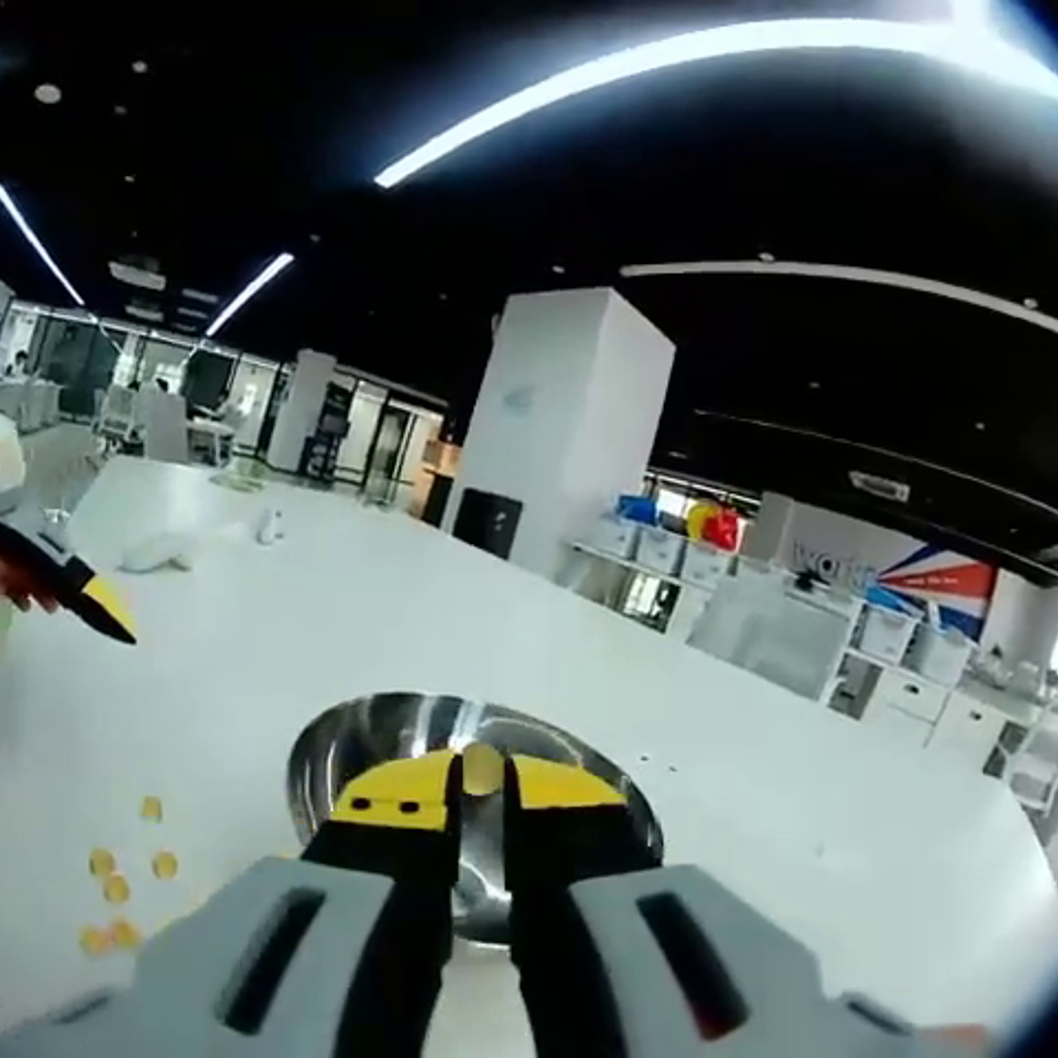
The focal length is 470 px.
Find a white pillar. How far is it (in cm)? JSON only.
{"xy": [569, 406], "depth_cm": 295.0}
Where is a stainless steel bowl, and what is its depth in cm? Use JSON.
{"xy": [362, 732], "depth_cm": 25.6}
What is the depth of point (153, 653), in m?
0.36
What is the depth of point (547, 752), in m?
0.28
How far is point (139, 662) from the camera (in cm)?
34.0
